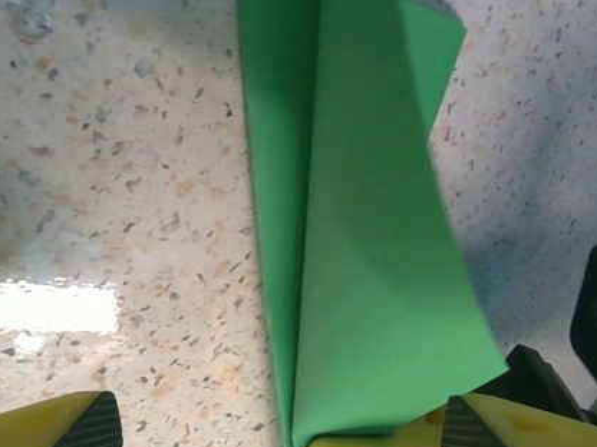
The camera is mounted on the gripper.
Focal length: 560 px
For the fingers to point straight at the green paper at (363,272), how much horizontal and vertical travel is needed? Right by 0.7 in, then up by 0.2 in
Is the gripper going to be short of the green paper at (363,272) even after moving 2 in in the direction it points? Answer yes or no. No
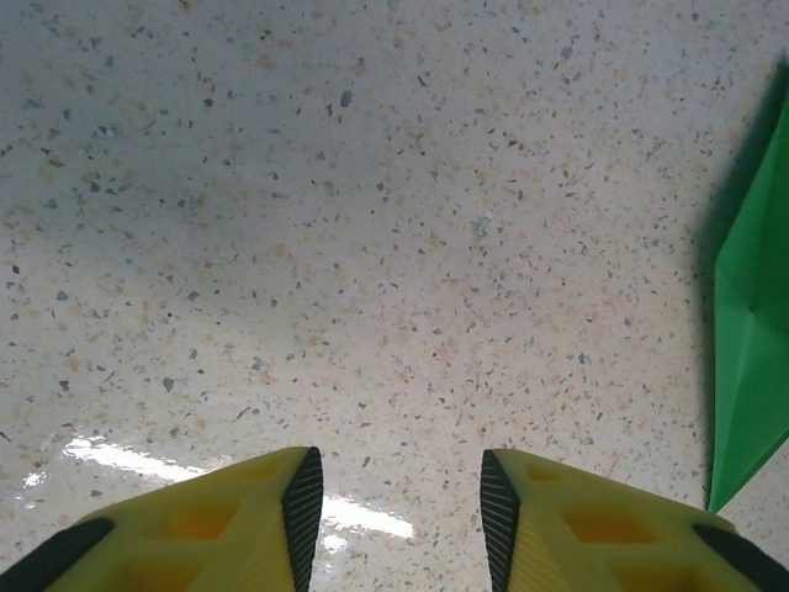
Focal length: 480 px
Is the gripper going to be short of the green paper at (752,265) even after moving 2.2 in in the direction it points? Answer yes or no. Yes
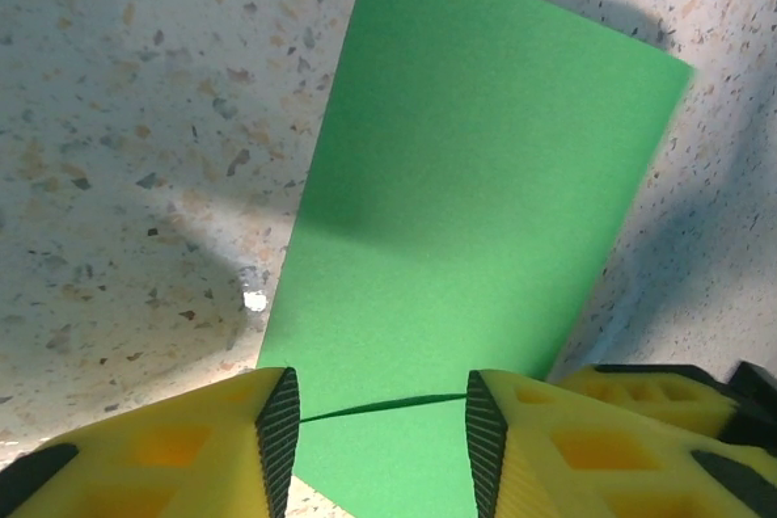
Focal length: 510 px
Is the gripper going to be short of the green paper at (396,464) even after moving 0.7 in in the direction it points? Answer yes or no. Yes
